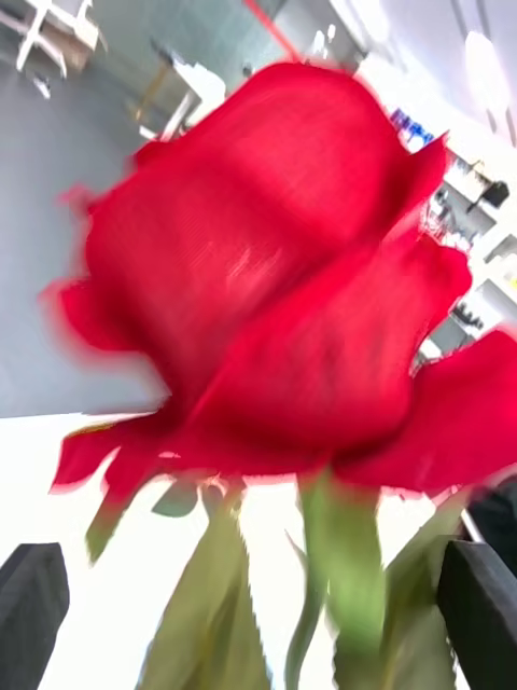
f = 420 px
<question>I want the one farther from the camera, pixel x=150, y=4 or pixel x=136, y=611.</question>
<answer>pixel x=150, y=4</answer>
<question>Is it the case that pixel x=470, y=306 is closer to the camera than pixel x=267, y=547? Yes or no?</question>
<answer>no</answer>
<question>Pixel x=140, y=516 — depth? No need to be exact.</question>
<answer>roughly 48 cm</answer>
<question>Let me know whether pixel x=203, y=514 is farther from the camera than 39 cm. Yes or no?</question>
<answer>yes</answer>
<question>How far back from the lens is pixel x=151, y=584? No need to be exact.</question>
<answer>roughly 43 cm</answer>
